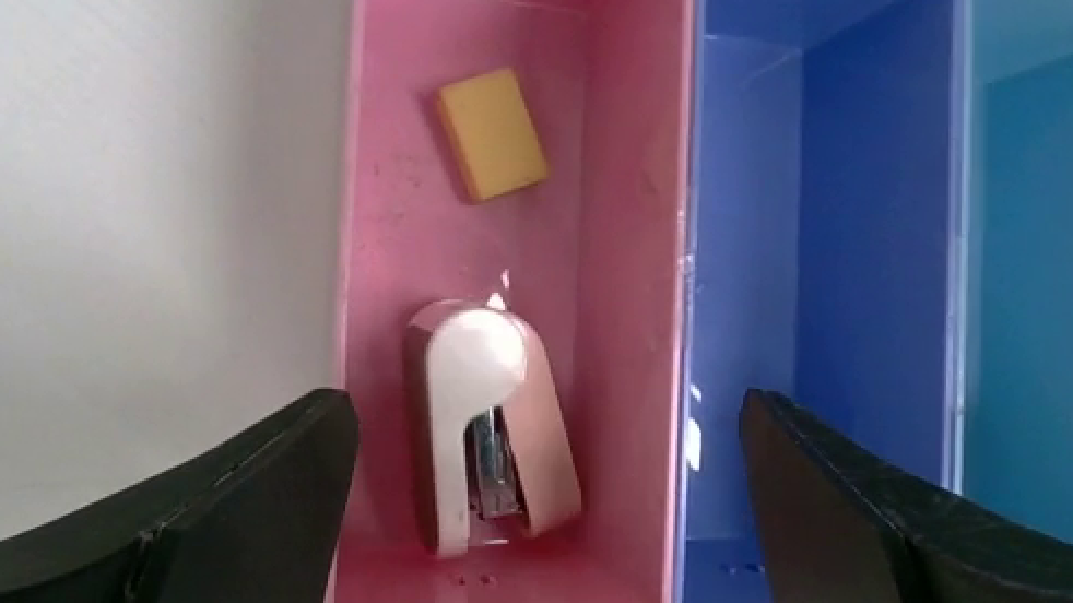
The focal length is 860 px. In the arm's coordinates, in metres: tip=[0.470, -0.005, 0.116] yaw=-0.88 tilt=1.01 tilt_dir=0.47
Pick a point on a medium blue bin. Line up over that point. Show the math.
Medium blue bin: at (1069, 66)
Where the gripper would land: (475, 401)
Error right in the image ≈ 0.188 m
Error up in the image ≈ 0.103 m
Image right, in the arm's axes = (cos(yaw), sin(yaw)) = (cos(-0.88), sin(-0.88)) = (0.637, -0.771)
Image up, in the arm's axes = (-sin(yaw), cos(yaw)) = (0.771, 0.637)
Move = error right · image right + error up · image up = 0.188 · (0.637, -0.771) + 0.103 · (0.771, 0.637) = (0.199, -0.079) m
Goal = tip + move = (0.470, -0.005) + (0.199, -0.079) = (0.669, -0.084) m
Length of the move = √(0.199² + (-0.079)²) = 0.214 m
Lined up before the move (within 0.02 m)? 0.214 ≥ 0.02, so no
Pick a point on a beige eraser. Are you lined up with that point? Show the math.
Beige eraser: at (481, 110)
Where the gripper would land: (475, 401)
Error right in the image ≈ 0.007 m
Error up in the image ≈ 0.079 m
Image right, in the arm's axes = (cos(yaw), sin(yaw)) = (cos(-0.88), sin(-0.88)) = (0.637, -0.771)
Image up, in the arm's axes = (-sin(yaw), cos(yaw)) = (0.771, 0.637)
Move = error right · image right + error up · image up = 0.007 · (0.637, -0.771) + 0.079 · (0.771, 0.637) = (0.065, 0.045) m
Goal = tip + move = (0.470, -0.005) + (0.065, 0.045) = (0.535, 0.040) m
Length of the move = √(0.065² + 0.045²) = 0.079 m
Lined up (within 0.02 m)? 0.079 ≥ 0.02, so no
